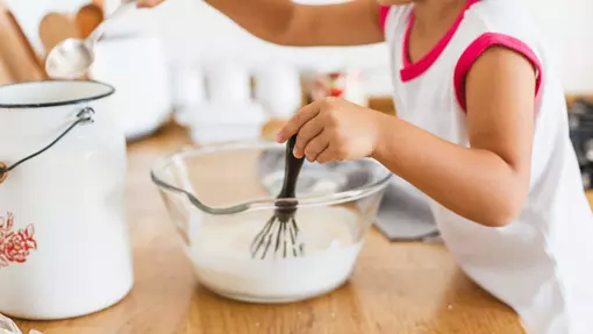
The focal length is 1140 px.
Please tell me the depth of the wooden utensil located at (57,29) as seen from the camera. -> 4.9 feet
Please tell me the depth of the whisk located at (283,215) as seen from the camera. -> 3.7 feet
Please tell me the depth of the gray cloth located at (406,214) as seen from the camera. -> 4.4 feet
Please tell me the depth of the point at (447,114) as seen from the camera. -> 3.6 feet
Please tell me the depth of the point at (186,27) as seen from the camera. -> 6.2 feet
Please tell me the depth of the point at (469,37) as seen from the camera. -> 3.4 feet
